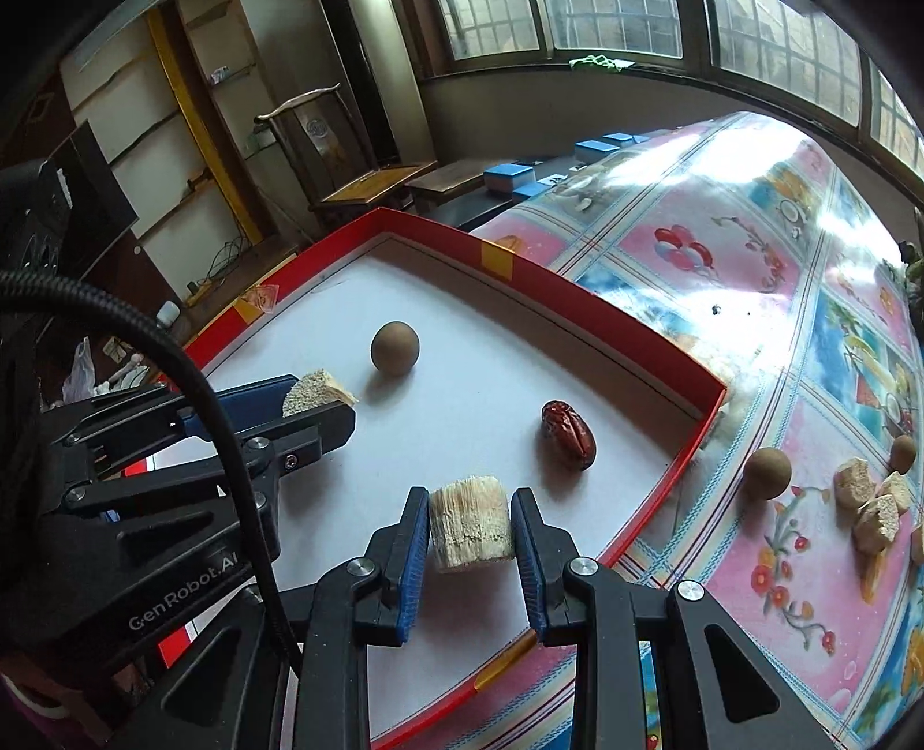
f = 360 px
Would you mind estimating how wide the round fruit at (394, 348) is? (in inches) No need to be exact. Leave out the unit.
1

